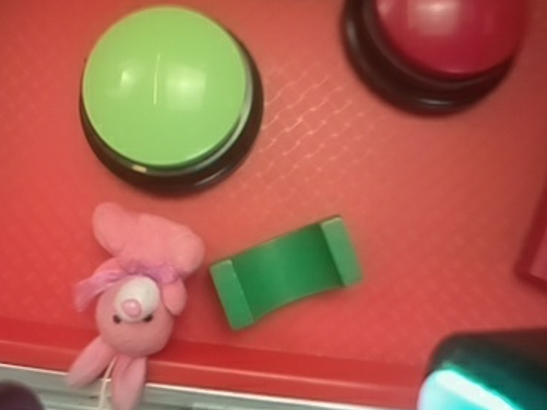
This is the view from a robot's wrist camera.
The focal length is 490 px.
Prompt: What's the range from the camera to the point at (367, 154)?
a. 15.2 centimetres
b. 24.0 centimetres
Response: b. 24.0 centimetres

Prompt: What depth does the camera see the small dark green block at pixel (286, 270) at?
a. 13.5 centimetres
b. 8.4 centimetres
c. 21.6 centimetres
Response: c. 21.6 centimetres

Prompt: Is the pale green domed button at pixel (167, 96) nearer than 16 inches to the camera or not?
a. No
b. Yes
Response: b. Yes

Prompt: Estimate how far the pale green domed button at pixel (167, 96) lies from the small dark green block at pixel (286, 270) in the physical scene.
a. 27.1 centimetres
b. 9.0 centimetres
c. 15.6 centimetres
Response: b. 9.0 centimetres

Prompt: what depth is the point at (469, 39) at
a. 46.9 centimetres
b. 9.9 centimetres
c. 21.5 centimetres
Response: c. 21.5 centimetres

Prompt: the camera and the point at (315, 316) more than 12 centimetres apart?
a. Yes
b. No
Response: a. Yes

